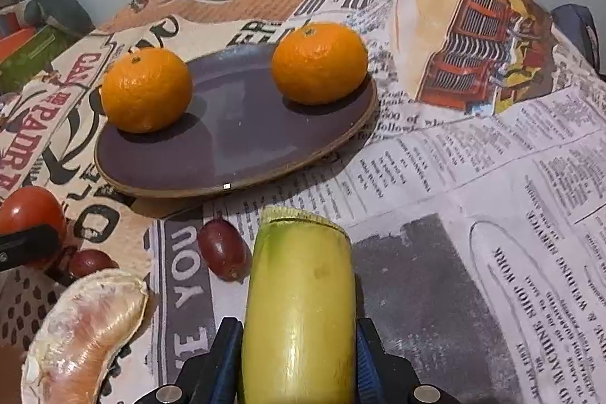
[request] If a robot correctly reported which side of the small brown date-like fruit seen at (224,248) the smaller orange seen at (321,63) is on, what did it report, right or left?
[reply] right
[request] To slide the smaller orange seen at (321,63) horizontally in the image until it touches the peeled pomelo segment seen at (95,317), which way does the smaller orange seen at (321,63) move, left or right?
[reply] left
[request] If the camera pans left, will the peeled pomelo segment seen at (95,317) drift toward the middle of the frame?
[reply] yes
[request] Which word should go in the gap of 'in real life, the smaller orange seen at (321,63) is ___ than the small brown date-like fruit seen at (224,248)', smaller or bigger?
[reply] bigger
